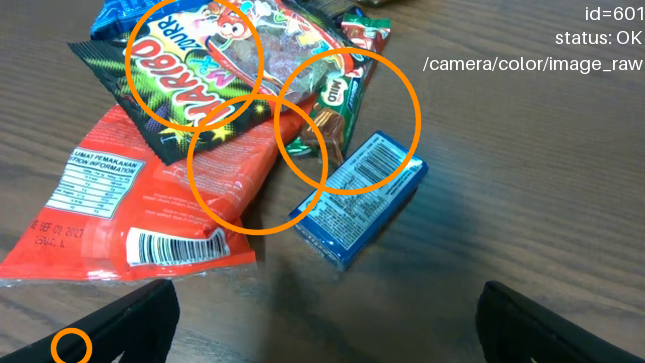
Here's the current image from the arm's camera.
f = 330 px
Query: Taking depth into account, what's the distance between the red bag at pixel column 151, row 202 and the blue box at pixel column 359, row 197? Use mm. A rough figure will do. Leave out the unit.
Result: 100
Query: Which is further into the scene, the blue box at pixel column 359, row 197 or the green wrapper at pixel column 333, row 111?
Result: green wrapper
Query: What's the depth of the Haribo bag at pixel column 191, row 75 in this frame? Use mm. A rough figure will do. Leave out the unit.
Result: 197
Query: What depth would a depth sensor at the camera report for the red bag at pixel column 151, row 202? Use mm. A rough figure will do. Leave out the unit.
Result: 145
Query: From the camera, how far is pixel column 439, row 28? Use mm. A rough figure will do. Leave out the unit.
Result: 278
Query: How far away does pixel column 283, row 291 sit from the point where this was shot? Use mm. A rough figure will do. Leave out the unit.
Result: 173
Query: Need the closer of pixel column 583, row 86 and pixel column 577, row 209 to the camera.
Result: pixel column 577, row 209
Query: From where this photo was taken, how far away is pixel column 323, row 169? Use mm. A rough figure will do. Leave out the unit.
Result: 208
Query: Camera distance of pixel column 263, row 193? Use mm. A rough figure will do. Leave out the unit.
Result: 200
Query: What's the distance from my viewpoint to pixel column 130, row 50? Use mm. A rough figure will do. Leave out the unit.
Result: 206
